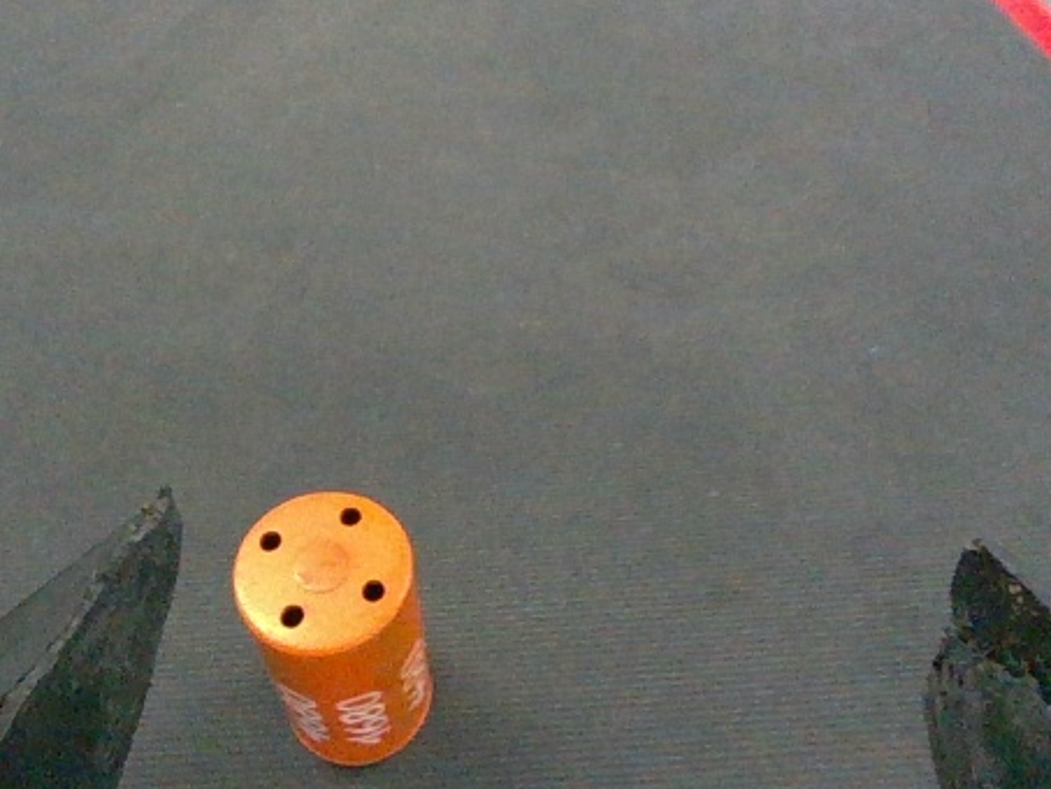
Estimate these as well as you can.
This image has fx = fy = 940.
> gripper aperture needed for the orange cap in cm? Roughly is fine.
Approximately 4cm
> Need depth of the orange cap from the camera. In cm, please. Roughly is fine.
Approximately 23cm
